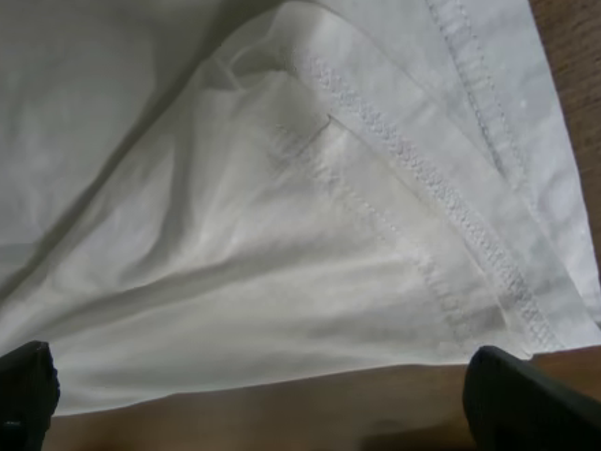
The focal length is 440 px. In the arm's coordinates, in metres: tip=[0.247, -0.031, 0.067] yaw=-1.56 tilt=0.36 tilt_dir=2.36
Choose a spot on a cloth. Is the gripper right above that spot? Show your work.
Cloth: pixel (314, 226)
Spot straight below the gripper: (319, 168)
Offset right in the image ≈ 0.000 m
Offset up in the image ≈ -0.027 m
Image right, in the arm's axes = (cos(yaw), sin(yaw)) = (cos(-1.56), sin(-1.56)) = (0.011, -1.000)
Image up, in the arm's axes = (-sin(yaw), cos(yaw)) = (1.000, 0.011)
Move = offset right × image right + offset up × image up = 0.000 × (0.011, -1.000) + (-0.027) × (1.000, 0.011) = (-0.027, 0.000) m
Target = tip + move = (0.247, -0.031) + (-0.027, 0.000) = (0.220, -0.031) m
Distance to move = √((-0.027)² + 0.000²) = 0.027 m
Lined up (within 0.02 m)? 0.027 ≥ 0.02, so no
